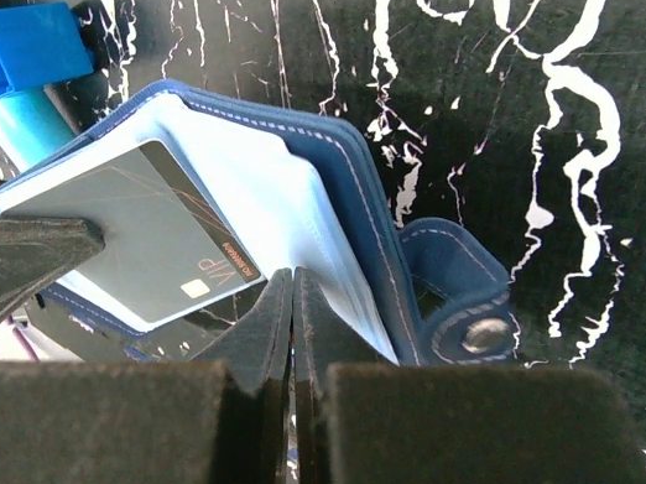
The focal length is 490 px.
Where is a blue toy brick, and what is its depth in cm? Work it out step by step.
Location: (27, 47)
Edge pixels: (14, 7), (34, 87)
Apparent size = sqrt((34 - 14)**2 + (87 - 7)**2) = 82 px
Physical size ~ 3.3 cm
Depth = focal length * physical size / apparent size = 490 * 3.3 / 82 = 19.7 cm
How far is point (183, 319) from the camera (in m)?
0.294
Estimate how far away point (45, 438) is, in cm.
3.0
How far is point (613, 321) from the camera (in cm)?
13.5
